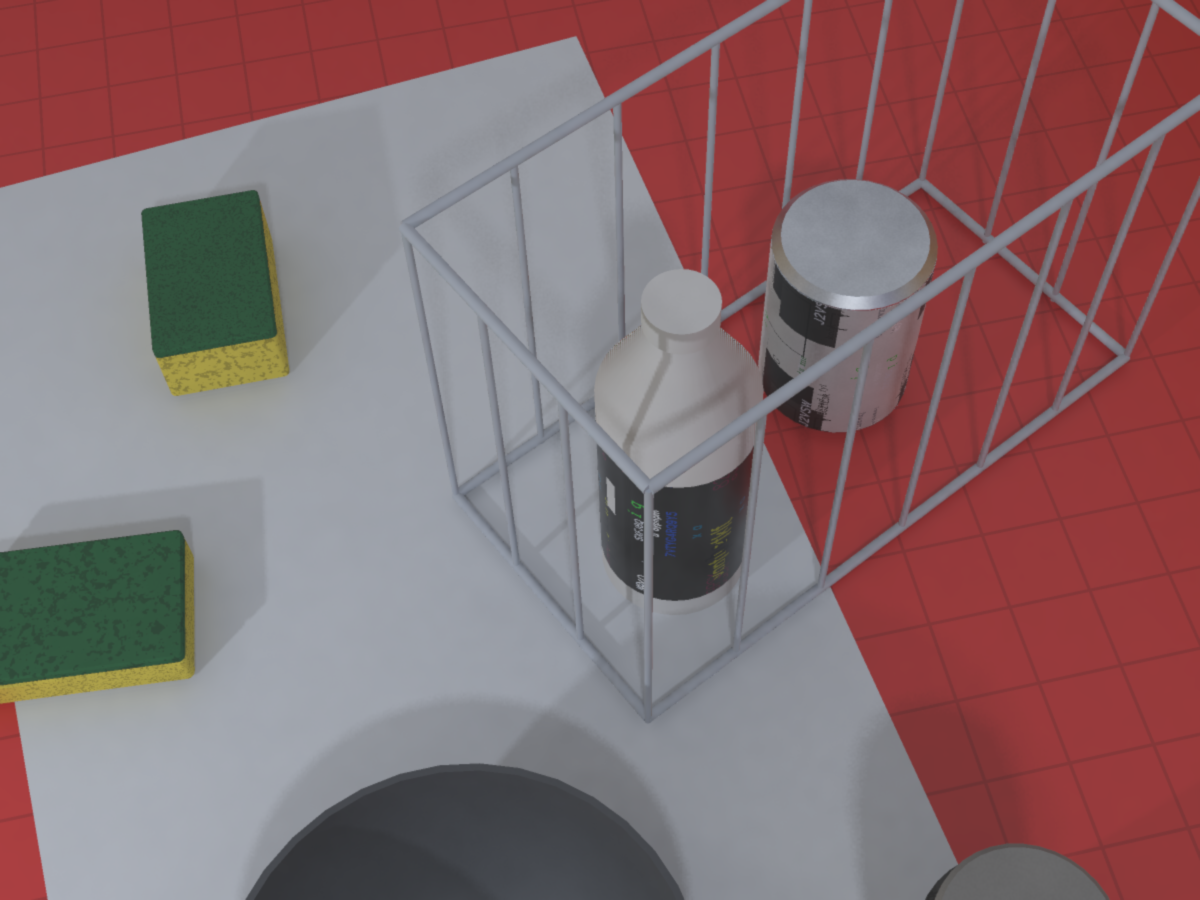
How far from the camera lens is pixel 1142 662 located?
0.756m

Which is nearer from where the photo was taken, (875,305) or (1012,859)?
(1012,859)

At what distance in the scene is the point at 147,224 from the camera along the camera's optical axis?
848mm

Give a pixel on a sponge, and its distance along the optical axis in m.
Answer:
(213, 293), 0.825 m

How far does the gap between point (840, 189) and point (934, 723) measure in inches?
9.58

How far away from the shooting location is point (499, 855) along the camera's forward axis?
69.1 cm

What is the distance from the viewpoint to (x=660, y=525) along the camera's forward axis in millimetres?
701

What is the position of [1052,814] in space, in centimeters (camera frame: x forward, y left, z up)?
(72.1, -19.5, -15.7)

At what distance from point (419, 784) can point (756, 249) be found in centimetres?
35.8

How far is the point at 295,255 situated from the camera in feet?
2.911

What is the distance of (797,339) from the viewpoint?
30.13 inches

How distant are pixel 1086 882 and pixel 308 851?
0.293 meters

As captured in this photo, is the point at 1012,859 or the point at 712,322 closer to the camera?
the point at 1012,859

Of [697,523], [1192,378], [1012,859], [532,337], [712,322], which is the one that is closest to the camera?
[1012,859]

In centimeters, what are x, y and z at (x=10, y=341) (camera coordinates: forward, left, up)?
(86.2, 30.3, 5.6)

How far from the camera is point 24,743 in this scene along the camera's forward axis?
74.8 cm

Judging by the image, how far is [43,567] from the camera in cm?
76.5

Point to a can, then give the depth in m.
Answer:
(839, 292), 0.730 m

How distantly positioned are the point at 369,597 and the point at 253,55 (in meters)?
0.360
